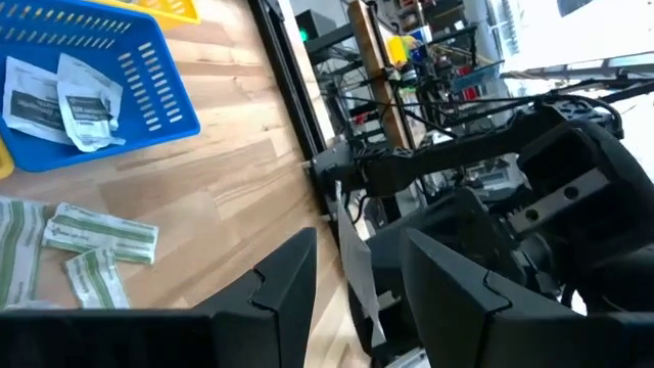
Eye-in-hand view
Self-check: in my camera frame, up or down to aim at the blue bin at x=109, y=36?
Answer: Should be up.
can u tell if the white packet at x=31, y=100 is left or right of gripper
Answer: Left.
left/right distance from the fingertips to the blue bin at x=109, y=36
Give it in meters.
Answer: 0.205 metres left or so.
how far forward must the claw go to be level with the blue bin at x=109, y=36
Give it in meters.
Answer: Estimated 0.220 metres.
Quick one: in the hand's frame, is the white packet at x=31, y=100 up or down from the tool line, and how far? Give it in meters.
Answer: Go 0.033 metres up.
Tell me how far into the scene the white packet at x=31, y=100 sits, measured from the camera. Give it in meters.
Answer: It's about 0.239 metres away.
